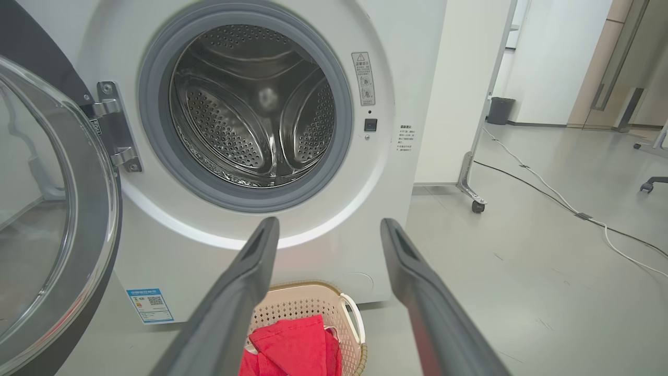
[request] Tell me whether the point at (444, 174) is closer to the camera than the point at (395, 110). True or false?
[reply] False
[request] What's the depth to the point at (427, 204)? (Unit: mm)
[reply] 1236
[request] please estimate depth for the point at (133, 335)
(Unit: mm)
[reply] 561
